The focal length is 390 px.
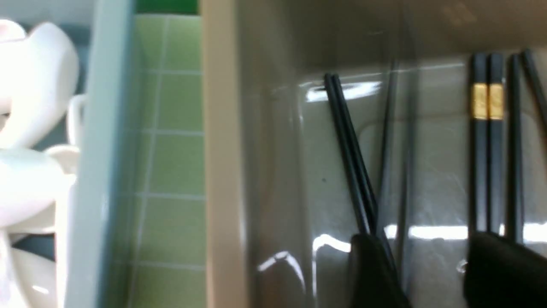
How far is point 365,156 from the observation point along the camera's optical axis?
217 millimetres

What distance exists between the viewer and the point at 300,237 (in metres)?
0.208

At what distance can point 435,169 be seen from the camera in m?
0.212

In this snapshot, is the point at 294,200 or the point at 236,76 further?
the point at 294,200

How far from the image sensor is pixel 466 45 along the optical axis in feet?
0.725

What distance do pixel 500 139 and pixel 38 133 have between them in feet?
0.818

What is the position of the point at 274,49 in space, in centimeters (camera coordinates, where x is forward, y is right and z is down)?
(20.7, -0.4, -5.9)

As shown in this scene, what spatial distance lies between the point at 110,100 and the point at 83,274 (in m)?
0.062

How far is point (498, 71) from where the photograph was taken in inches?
8.71

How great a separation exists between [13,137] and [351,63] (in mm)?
185

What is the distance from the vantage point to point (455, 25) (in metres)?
0.210

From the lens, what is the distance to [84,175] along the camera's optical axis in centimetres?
13.6

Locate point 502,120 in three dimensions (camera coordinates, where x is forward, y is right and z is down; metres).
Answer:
(0.215, 0.122, -0.022)

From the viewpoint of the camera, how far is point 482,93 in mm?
219

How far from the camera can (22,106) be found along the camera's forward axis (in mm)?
201

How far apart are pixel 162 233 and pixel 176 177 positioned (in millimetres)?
34

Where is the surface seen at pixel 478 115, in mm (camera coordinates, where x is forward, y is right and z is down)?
(216, 109, -25)

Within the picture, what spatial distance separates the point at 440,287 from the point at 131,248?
0.558ft

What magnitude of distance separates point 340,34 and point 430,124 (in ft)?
0.231

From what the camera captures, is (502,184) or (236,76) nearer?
(236,76)
